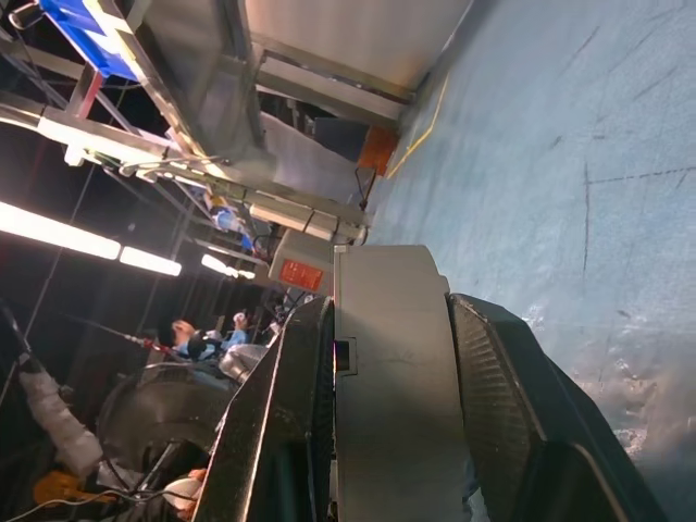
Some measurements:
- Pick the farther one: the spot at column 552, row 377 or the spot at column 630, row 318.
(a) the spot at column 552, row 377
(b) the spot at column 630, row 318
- (b) the spot at column 630, row 318
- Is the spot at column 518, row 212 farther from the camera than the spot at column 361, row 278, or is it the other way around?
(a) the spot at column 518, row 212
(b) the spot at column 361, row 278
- (a) the spot at column 518, row 212
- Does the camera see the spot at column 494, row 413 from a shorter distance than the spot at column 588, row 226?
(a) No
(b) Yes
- (b) Yes
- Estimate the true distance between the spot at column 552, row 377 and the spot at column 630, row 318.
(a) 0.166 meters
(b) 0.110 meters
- (b) 0.110 meters
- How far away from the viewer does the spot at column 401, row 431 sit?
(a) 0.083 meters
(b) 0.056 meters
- (a) 0.083 meters
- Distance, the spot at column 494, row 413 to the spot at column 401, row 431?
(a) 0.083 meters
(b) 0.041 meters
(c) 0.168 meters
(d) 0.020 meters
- (d) 0.020 meters
